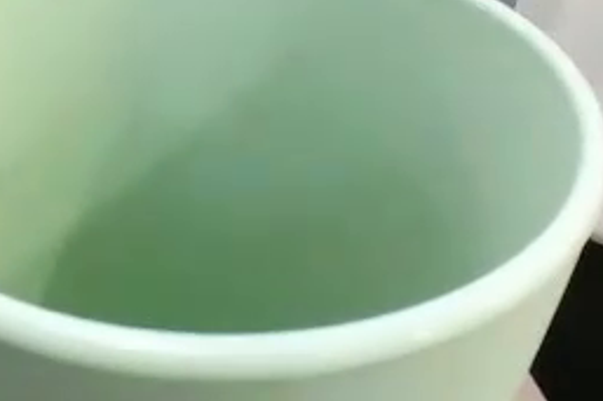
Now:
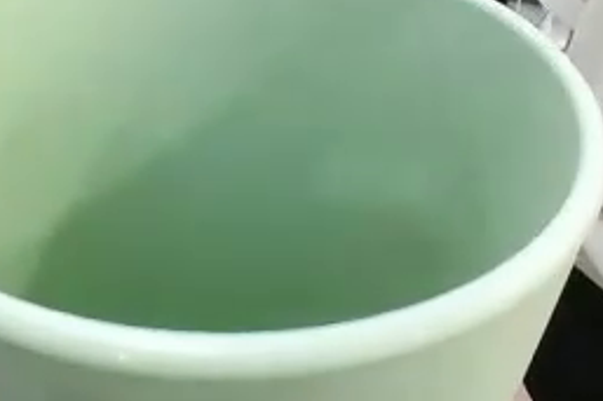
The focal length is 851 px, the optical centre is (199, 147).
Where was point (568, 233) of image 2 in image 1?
on the gripper
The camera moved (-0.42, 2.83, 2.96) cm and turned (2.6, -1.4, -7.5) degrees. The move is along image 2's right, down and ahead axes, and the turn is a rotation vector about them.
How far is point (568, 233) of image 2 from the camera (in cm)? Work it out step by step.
Same point in image 1: it moves with the camera, so can't triangulate
Depth by eye ≈ 7.1 cm
